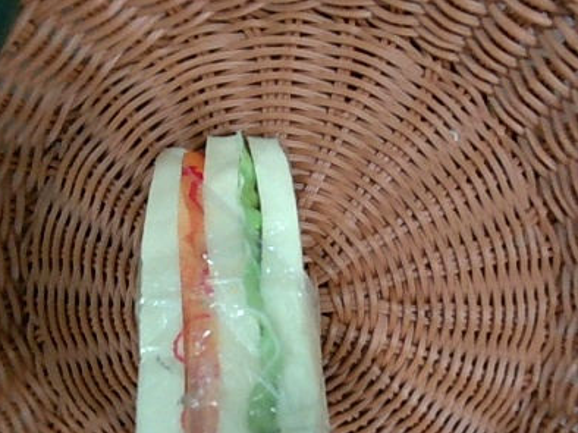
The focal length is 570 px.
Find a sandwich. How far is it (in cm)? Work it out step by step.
Pixel: (231, 357)
Endpoints: (138, 377), (322, 377)
Size in pixels = 322 - 138 = 184 px
Actual size ≈ 5.0 cm
Distance from the camera = focal length · actual size / size in pixels = 570 · 5.0 / 184 = 15.5 cm
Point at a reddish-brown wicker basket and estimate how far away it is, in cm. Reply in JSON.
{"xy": [531, 212], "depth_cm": 21.6}
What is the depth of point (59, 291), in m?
0.235
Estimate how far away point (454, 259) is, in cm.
21.8
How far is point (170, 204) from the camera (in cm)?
17.3
